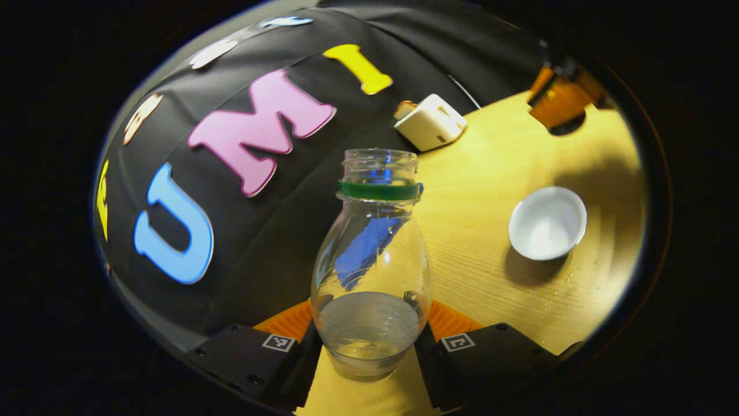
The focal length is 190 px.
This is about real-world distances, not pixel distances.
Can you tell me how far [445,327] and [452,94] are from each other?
76.1cm

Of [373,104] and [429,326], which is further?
[373,104]

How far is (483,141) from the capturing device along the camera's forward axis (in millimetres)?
374

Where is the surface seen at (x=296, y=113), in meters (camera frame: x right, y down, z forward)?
(-0.212, -0.318, 0.433)

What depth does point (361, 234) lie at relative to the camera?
2.96 inches

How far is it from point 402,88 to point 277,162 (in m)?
0.503

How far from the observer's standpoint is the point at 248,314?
40.8cm

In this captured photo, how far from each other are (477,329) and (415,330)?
1.38 inches

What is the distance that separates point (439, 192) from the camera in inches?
15.69

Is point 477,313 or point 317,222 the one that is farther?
point 317,222

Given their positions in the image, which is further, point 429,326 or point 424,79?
point 424,79

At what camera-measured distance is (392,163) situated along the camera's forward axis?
7.4 cm

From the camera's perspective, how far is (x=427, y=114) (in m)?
0.454

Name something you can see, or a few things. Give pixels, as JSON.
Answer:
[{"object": "water bottle", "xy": [372, 271]}, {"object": "white round teacup", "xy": [547, 222]}]

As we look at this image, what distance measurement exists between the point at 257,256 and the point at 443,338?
20.05 inches

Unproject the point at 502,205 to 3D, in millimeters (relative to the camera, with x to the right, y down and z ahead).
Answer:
(199, -8, 225)

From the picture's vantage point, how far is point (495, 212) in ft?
0.758

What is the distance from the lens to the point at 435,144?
0.558 metres
